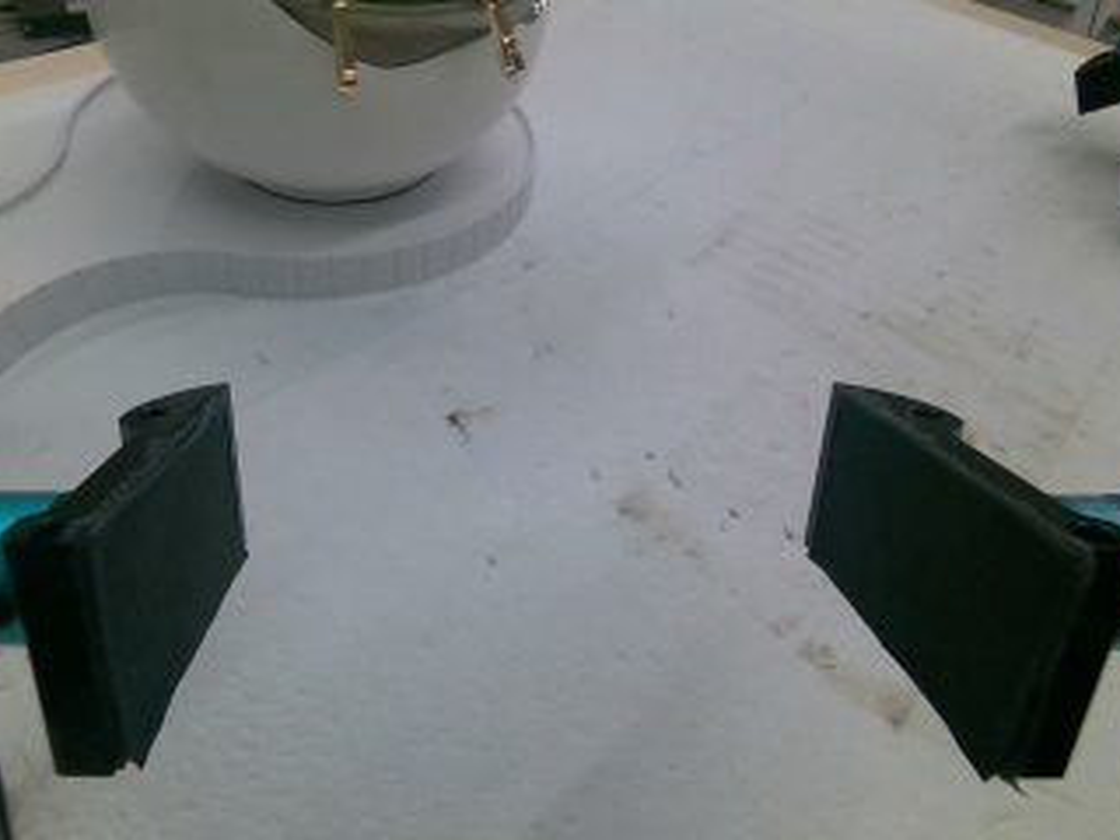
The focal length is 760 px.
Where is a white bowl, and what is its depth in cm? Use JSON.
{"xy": [225, 68], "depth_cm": 19.0}
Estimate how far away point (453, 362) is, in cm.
21.6
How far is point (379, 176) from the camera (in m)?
0.225
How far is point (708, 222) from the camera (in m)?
0.280
